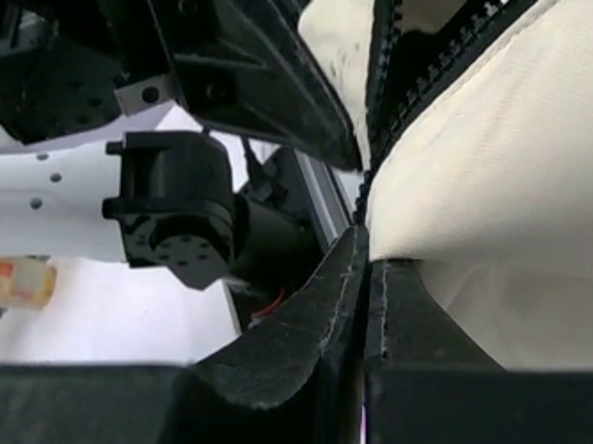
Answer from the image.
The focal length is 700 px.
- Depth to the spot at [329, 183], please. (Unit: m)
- The spot at [329, 183] is at a depth of 0.547 metres.
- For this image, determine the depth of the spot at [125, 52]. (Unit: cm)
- The spot at [125, 52] appears at a camera distance of 24.0 centimetres.
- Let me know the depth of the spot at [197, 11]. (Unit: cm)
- In camera coordinates, the spot at [197, 11] has a depth of 22.5 centimetres.
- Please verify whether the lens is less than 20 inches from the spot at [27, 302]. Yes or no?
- no
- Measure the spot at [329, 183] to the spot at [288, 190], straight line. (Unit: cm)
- Between the spot at [329, 183] and the spot at [288, 190], the distance is 4.5 centimetres.
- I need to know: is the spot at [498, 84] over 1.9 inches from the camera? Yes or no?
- yes
